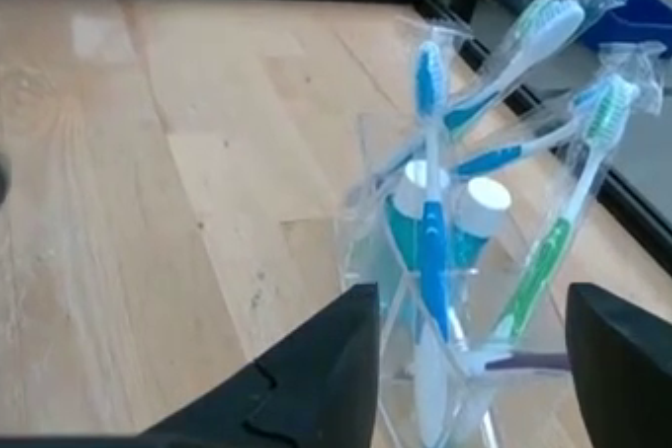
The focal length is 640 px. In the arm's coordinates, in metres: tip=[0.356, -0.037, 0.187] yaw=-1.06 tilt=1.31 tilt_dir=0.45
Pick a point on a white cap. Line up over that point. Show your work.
White cap: at (483, 204)
Going straight down, the gripper lands: below the image
Gap right in the image ~ 0.043 m
Gap up in the image ~ 0.161 m
Image right, in the arm's axes = (cos(yaw), sin(yaw)) = (cos(-1.06), sin(-1.06)) = (0.489, -0.872)
Image up, in the arm's axes = (-sin(yaw), cos(yaw)) = (0.872, 0.489)
Move = gap right * image right + gap up * image up = 0.043 * (0.489, -0.872) + 0.161 * (0.872, 0.489) = (0.161, 0.041) m
Target = tip + move = (0.356, -0.037) + (0.161, 0.041) = (0.517, 0.004) m
Distance to move = sqrt(0.161**2 + 0.041**2) = 0.166 m
Already lined up (within 0.02 m)? 0.166 >= 0.02, so no
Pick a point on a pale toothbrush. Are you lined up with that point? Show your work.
Pale toothbrush: at (607, 123)
Going straight down, the gripper lands: below the image
Gap right in the image ~ 0.084 m
Gap up in the image ~ 0.162 m
Image right, in the arm's axes = (cos(yaw), sin(yaw)) = (cos(-1.06), sin(-1.06)) = (0.489, -0.872)
Image up, in the arm's axes = (-sin(yaw), cos(yaw)) = (0.872, 0.489)
Move = gap right * image right + gap up * image up = 0.084 * (0.489, -0.872) + 0.162 * (0.872, 0.489) = (0.182, 0.006) m
Target = tip + move = (0.356, -0.037) + (0.182, 0.006) = (0.538, -0.031) m
Distance to move = sqrt(0.182**2 + 0.006**2) = 0.182 m
Lined up (within 0.02 m)? 0.182 >= 0.02, so no
